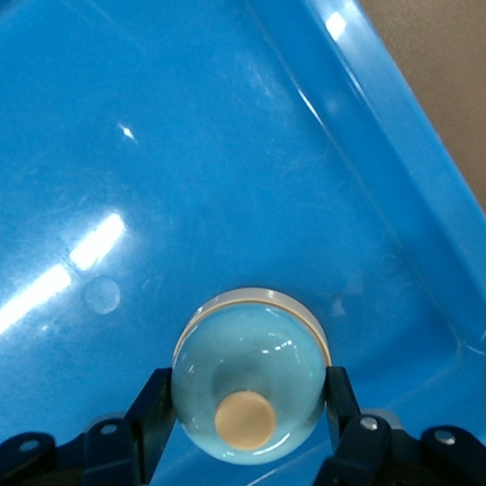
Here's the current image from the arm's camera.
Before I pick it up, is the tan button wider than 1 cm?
Yes
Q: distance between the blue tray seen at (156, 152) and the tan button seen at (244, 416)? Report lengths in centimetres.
Approximately 10.3 cm
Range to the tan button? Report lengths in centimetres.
Approximately 13.1 cm
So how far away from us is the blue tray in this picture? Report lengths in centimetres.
Approximately 15.7 cm
